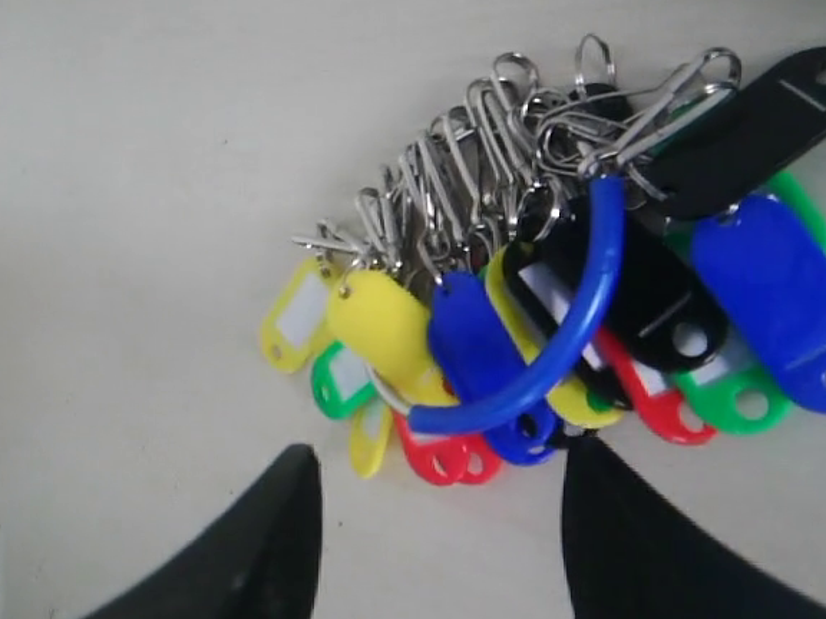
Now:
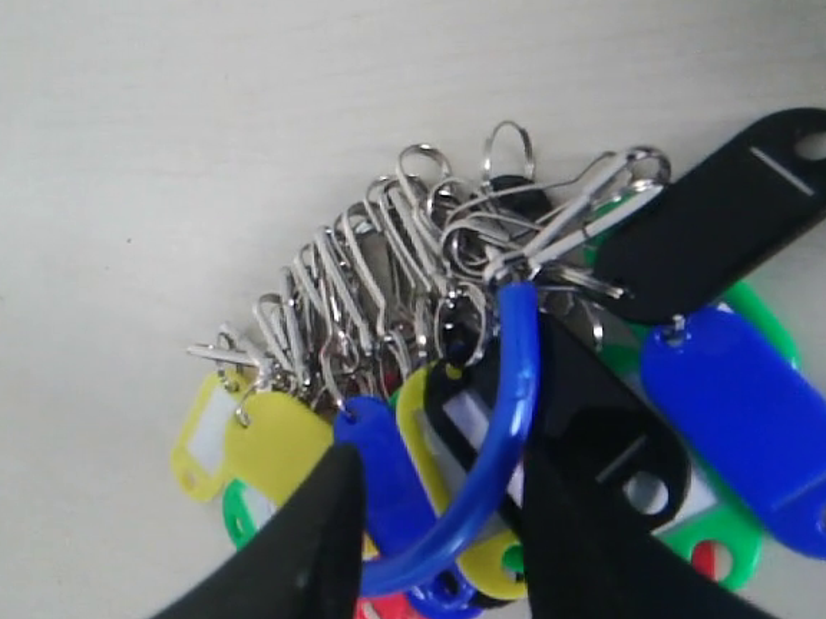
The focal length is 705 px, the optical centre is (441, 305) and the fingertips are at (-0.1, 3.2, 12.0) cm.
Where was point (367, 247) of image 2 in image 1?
[463, 149]
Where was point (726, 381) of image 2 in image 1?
[765, 260]
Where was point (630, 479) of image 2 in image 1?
[675, 329]
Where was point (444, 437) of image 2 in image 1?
[522, 302]
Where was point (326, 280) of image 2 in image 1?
[424, 176]
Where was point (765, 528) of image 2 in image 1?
[777, 385]
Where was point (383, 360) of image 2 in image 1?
[470, 249]
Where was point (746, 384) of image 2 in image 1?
[780, 264]
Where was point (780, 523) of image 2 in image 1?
[791, 382]
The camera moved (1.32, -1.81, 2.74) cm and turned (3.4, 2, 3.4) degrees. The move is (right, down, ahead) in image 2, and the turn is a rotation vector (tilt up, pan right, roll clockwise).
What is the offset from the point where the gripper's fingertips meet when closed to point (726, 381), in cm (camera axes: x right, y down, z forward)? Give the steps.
Match in image 1: (765, 260)
Lens distortion: small
Without the rotation = (765, 260) rotated by (-3.4, -2, -3.4) degrees = (733, 284)
Parallax in y = 284 − 381 = -97 px
Pixels from centre = 284 − 305 = -21 px
Depth = (focal length × move down − pixels from centre × move ahead) ÷ parallax = (705 × (-1.81) − (-21) × 2.74) ÷ (-97) = (-1276.05 − (-57.54)) ÷ (-97) = -1218.51 ÷ (-97) = 12.6 cm
Right of the camera = (x − centre x) × depth ÷ focal length = (726 − 441) × 12.6 ÷ 705 = 5.1 cm
Down from the camera = (y − centre y) × depth ÷ focal length = (381 − 305) × 12.6 ÷ 705 = 1.4 cm
Offset = (right, down, depth) − fingertips = (5.1, 1.4, 12.6) − (-0.1, 3.2, 12.0) = (5.2, -1.8, 0.6) cm
Is that point where the fingertips would close? no
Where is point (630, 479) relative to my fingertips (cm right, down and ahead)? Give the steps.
Match in image 1: (675, 329)
Lens distortion: small
Without the rotation = (675, 329) rotated by (-3.4, -2, -3.4) degrees = (651, 357)
Parallax in y = 357 − 479 = -122 px
Pixels from centre = 357 − 305 = 52 px
Depth = (focal length × move down − pixels from centre × move ahead) ÷ parallax = (705 × (-1.81) − 52 × 2.74) ÷ (-122) = (-1276.05 − 142.48) ÷ (-122) = -1418.53 ÷ (-122) = 11.6 cm
Right of the camera = (x − centre x) × depth ÷ focal length = (630 − 441) × 11.6 ÷ 705 = 3.1 cm
Down from the camera = (y − centre y) × depth ÷ focal length = (479 − 305) × 11.6 ÷ 705 = 2.9 cm
Offset = (right, down, depth) − fingertips = (3.1, 2.9, 11.6) − (-0.1, 3.2, 12.0) = (3.2, -0.3, -0.4) cm
Is that point where the fingertips would close? maybe
